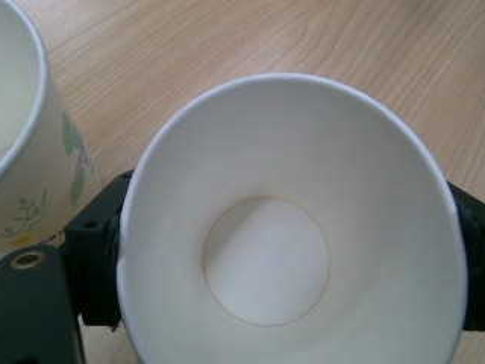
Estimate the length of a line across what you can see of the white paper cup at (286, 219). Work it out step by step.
True span ≈ 7.2 cm
Edges: (122, 219), (456, 219)
Apparent span = 456 - 122 = 334 px
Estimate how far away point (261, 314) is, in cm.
12.1
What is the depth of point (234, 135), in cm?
9.2
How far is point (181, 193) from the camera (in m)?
0.094
